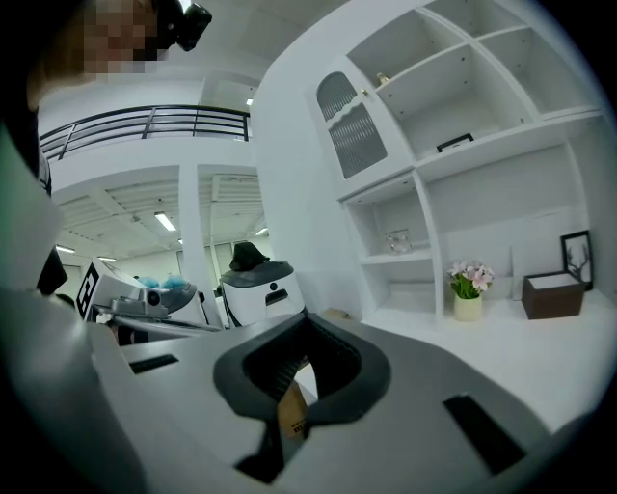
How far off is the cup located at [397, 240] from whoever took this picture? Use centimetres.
Roughly 43.6 centimetres from the viewpoint.
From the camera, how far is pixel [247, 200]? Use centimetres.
Pixel [247, 200] sits about 298.4 centimetres away.
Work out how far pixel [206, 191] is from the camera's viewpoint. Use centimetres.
Roughly 218.0 centimetres from the viewpoint.
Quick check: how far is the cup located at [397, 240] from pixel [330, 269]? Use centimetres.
My estimate is 61.9 centimetres.
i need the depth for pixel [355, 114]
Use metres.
I'd say 0.418 metres.
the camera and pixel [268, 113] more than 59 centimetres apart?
Yes.
